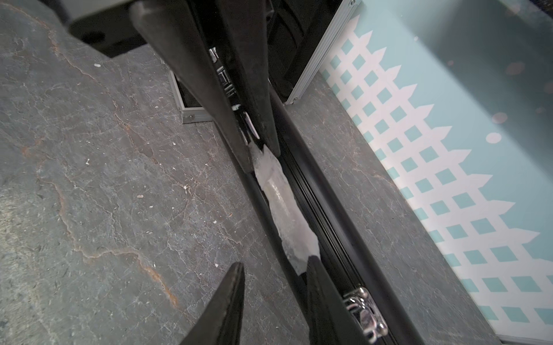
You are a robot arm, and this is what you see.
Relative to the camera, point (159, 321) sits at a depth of 20.9 cm.
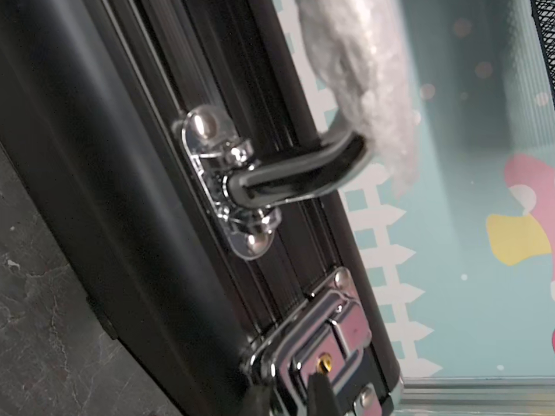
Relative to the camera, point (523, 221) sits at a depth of 53.0 cm.
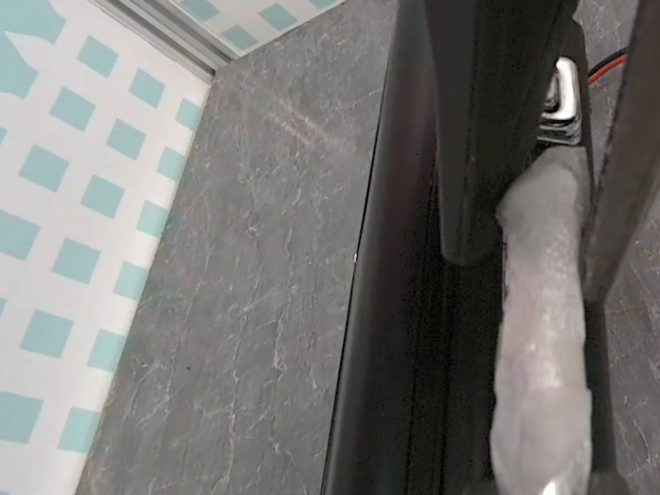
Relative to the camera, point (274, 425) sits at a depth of 43.9 cm.
